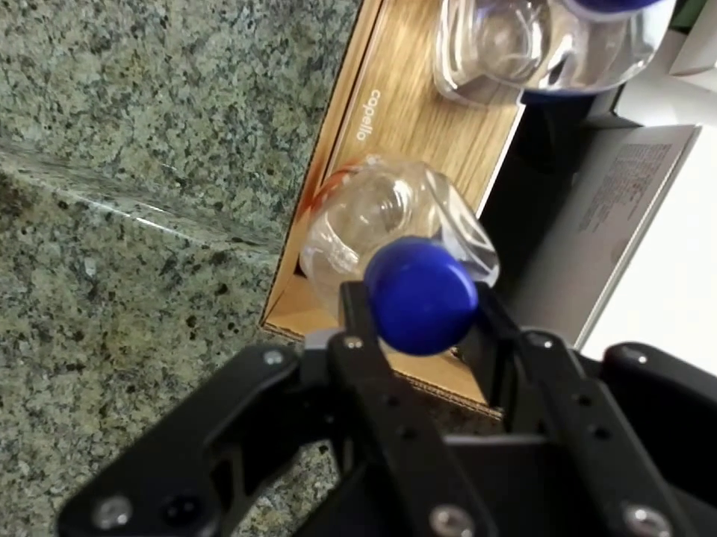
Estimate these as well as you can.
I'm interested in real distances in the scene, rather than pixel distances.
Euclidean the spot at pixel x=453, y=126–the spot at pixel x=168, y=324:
24.8 centimetres
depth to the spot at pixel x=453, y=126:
31.8 centimetres
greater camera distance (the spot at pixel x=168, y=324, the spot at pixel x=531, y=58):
the spot at pixel x=168, y=324
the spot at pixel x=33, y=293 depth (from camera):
40.0 centimetres
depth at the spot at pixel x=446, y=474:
7.9 centimetres
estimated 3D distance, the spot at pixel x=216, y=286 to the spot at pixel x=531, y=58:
27.0 centimetres
